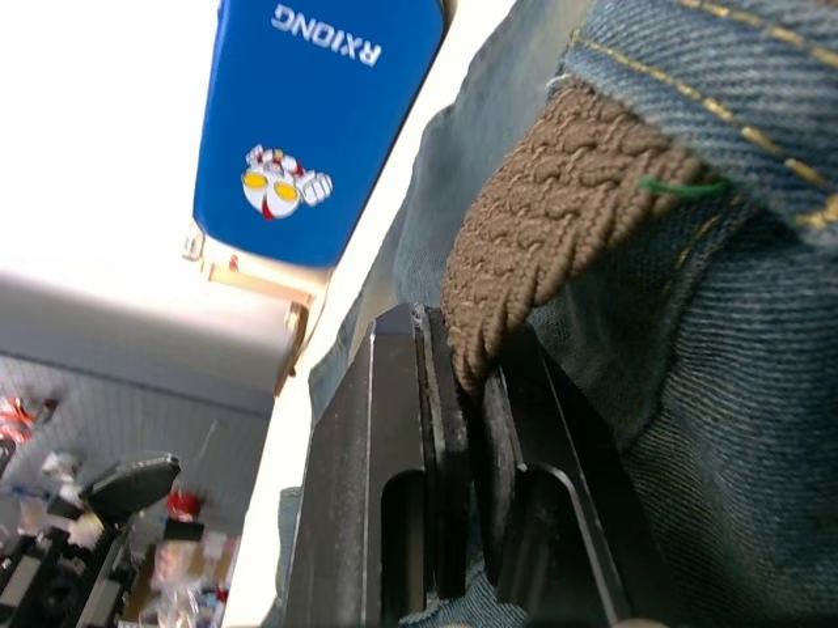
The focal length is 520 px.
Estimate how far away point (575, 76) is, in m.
0.066
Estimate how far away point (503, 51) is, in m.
0.312
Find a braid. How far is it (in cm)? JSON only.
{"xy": [550, 228], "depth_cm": 6.1}
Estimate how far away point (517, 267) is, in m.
0.063
